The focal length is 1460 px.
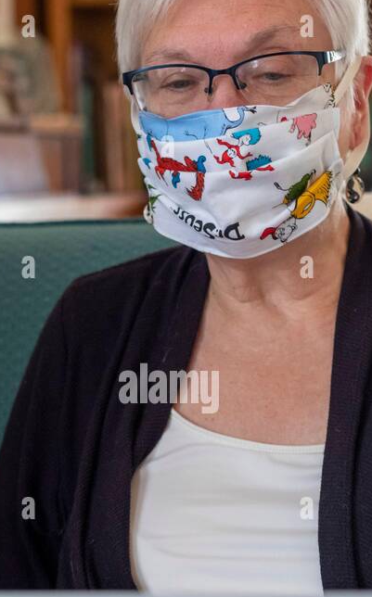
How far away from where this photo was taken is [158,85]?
1244 mm

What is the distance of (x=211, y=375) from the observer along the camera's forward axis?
1.25 meters

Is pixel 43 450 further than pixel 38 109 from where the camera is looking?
No

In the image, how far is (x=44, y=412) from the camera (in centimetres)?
128

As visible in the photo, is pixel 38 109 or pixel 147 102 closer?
pixel 147 102

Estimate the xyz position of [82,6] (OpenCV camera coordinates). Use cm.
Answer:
(-32, -88, 454)

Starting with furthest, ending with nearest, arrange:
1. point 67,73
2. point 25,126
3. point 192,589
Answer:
1. point 67,73
2. point 25,126
3. point 192,589

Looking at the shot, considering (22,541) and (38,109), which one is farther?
(38,109)

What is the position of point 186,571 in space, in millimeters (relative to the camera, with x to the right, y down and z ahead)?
(1, 217, 1149)

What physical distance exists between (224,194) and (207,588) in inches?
12.7

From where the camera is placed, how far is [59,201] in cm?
323

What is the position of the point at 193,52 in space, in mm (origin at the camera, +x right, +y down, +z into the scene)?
(6, -201, 1220)

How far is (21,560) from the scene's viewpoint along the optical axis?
1.27 metres

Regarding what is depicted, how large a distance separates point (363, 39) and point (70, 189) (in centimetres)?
258

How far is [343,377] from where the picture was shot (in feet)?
3.79

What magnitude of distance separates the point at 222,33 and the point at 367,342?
279 mm

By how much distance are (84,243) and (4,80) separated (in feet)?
6.65

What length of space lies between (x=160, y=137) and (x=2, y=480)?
33 cm

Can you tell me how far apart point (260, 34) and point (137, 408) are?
12.7 inches

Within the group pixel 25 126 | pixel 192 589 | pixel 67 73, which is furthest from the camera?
pixel 67 73

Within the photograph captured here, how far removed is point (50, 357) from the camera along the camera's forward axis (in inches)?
51.3

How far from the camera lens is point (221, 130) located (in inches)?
47.6

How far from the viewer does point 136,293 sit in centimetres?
132
